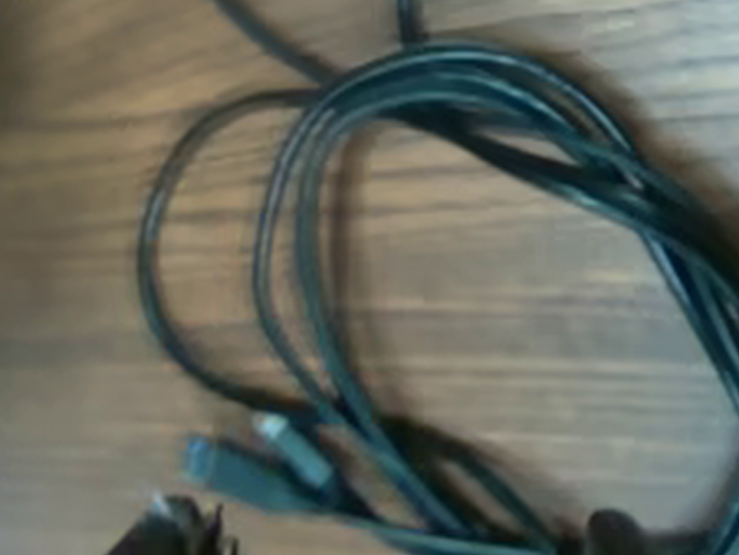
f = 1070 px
point <123, 497> distance from lens ... 368 mm.
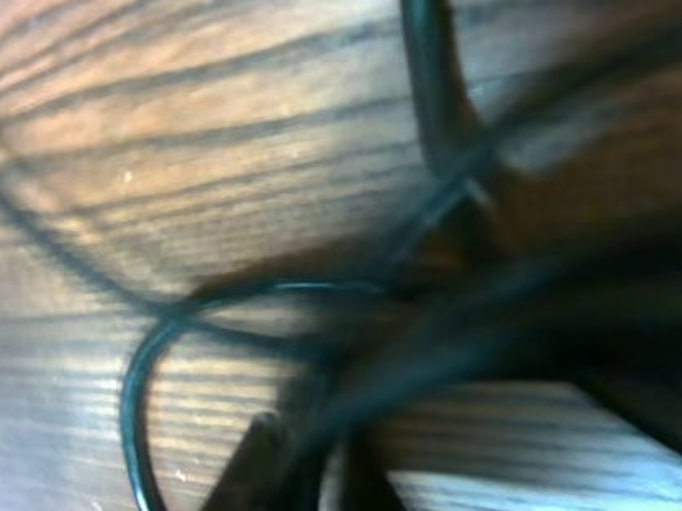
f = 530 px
point <623, 392> distance from lens ... 73 mm.
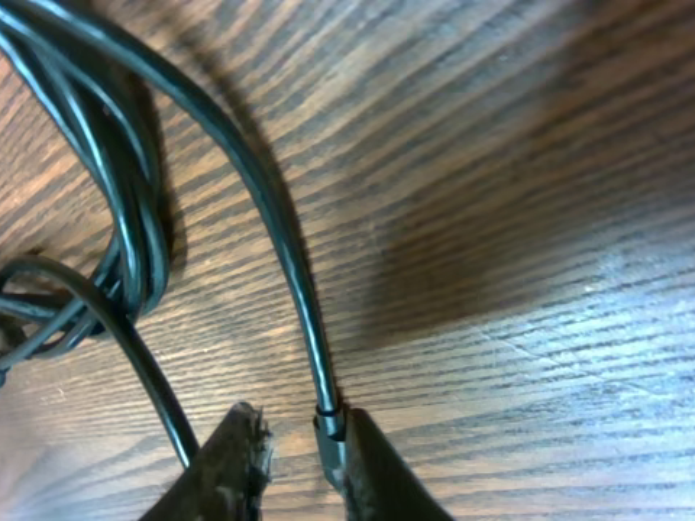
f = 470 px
point <125, 381> distance from lens ... 159 mm.
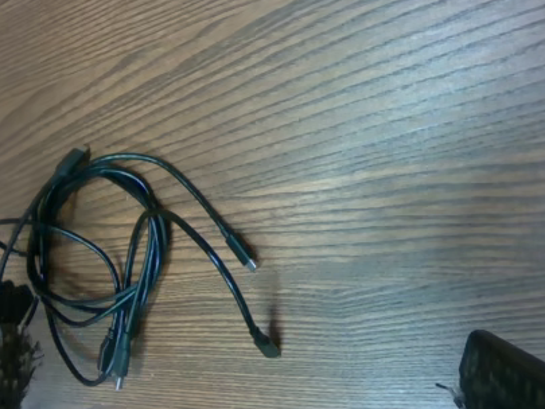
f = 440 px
point <451, 234> distance from lens ... 257 mm.
